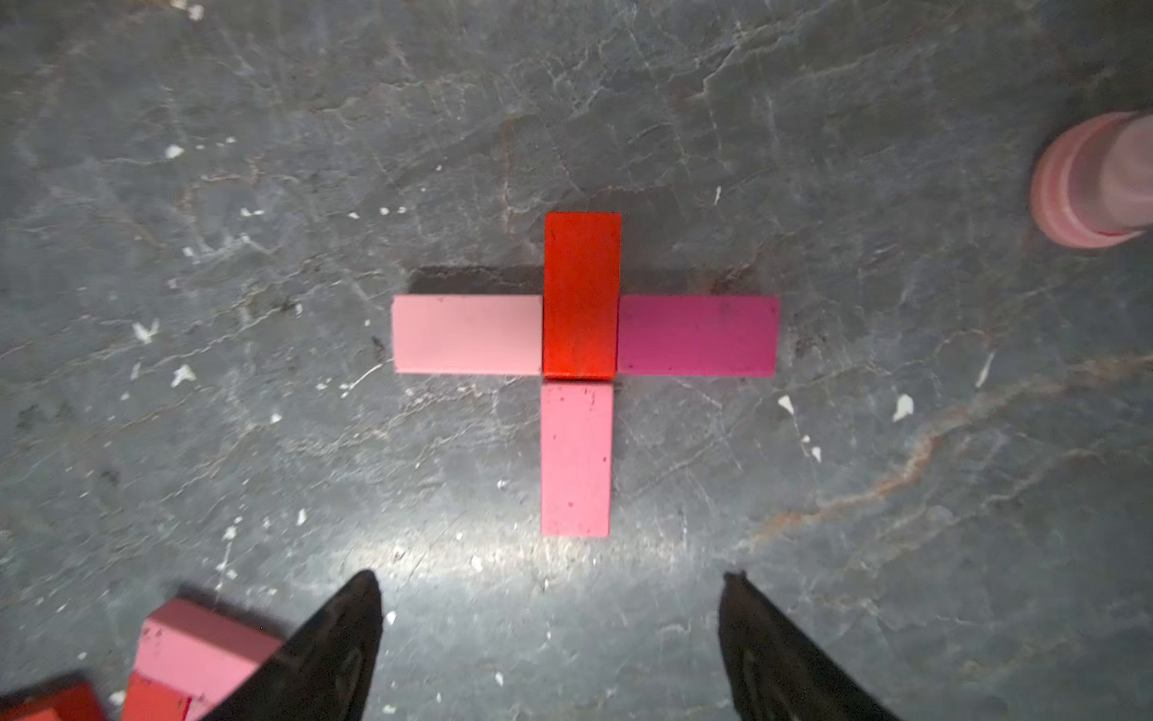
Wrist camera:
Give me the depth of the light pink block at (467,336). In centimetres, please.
16.0
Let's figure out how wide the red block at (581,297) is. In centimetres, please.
2.9
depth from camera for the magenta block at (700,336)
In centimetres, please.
15.5
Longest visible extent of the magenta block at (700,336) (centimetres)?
6.1
